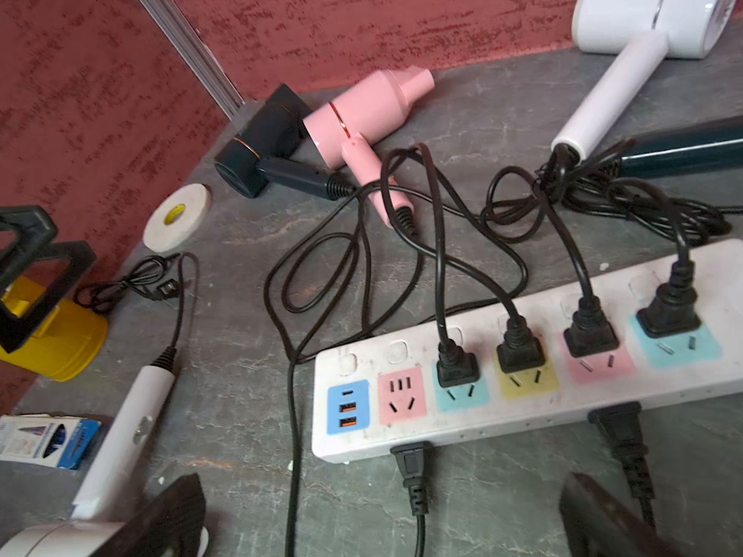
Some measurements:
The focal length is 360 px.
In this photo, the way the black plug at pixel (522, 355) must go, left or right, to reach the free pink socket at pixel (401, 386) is left.
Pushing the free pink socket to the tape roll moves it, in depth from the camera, farther
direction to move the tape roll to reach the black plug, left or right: right
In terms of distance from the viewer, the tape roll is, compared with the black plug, farther.
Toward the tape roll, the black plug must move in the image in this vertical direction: up.
